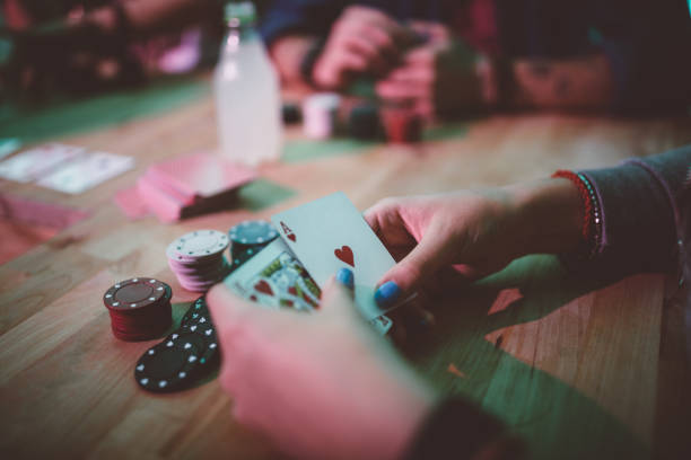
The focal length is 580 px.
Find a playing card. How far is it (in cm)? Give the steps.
Position in the image: (337, 246)
Opposite edges: (294, 208), (387, 309)
Apparent span = √((387 - 294)² + (309 - 208)²) = 137 px
Real span ≈ 8.2 cm
Distance = focal length · real span / apparent span = 580 · 8.2 / 137 = 34.7 cm
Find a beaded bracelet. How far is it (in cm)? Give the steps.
Position in the image: (587, 211)
Opposite edges: (576, 173), (597, 251)
Apparent span = √((597 - 576)² + (251 - 173)²) = 81 px
Real span ≈ 5.3 cm
Distance = focal length · real span / apparent span = 580 · 5.3 / 81 = 38.0 cm
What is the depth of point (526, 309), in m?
0.353
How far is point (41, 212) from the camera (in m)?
0.507
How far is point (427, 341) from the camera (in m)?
0.332
